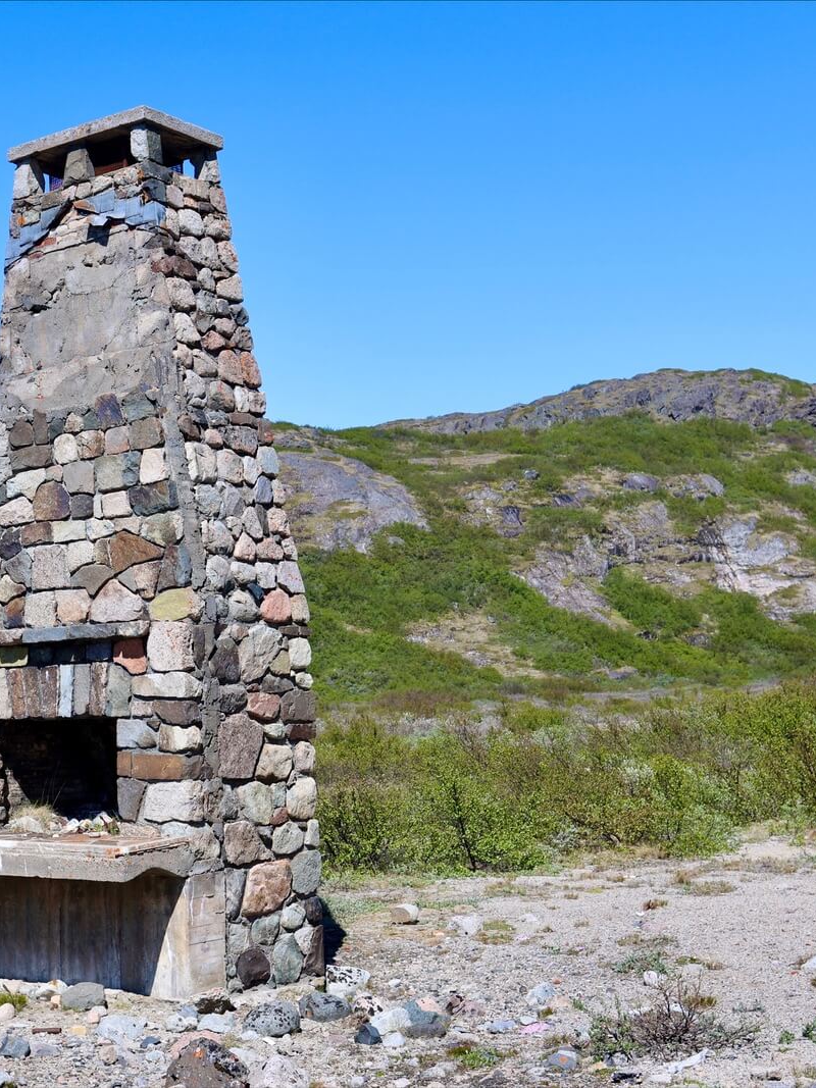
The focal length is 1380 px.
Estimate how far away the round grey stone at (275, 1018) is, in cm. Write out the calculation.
Endpoints: (244, 1018), (301, 1018)
Actual span ≈ 29.8 cm
Span in pixels = 301 − 244 = 57 px
Distance from the camera = focal length × actual span / span in pixels = 1380 × 29.8 / 57 = 721.5 cm
